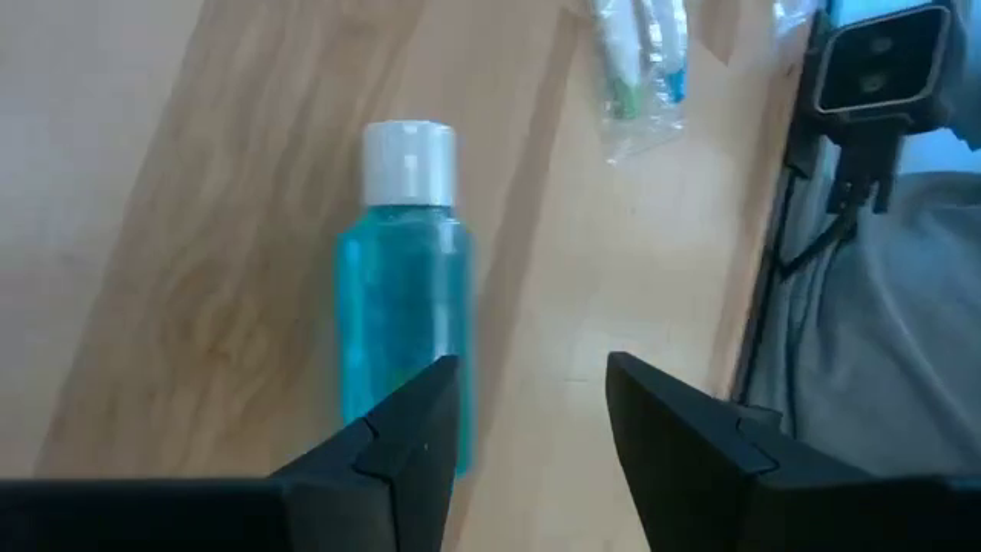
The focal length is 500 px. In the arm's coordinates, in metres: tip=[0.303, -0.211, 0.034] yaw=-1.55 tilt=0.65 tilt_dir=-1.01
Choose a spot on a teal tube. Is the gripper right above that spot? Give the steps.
Teal tube: pixel (402, 328)
Going straight down, the gripper lands at: (447, 342)
Gap right in the picture: about -0.023 m
Gap up in the picture: about 0.007 m
Picture right, in the arm's axes = (cos(yaw), sin(yaw)) = (cos(-1.55), sin(-1.55)) = (0.021, -1.000)
Picture up, in the arm's axes = (-sin(yaw), cos(yaw)) = (1.000, 0.021)
Move = gap right * picture right + gap up * picture up = -0.023 * (0.021, -1.000) + 0.007 * (1.000, 0.021) = (0.007, 0.023) m
Goal = tip + move = (0.303, -0.211) + (0.007, 0.023) = (0.310, -0.188) m
Distance to move = sqrt(0.007^2 + 0.023^2) = 0.024 m
Lined up (within 0.02 m)? 0.024 >= 0.02, so no
